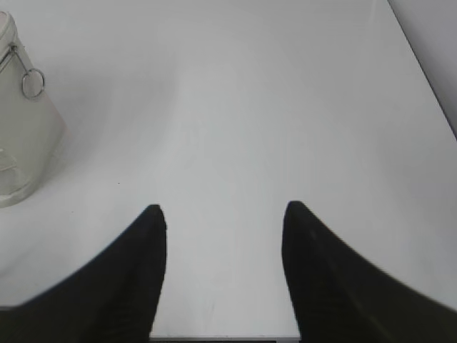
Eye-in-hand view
Relative to my fingertips, how far to the side is the bag near (21,136) in cm? Just the number. Positive means right. -20.2
From the tips of the fingers, how far forward along the approach axis is the bag near (21,136) in cm? Just the number. 23.9
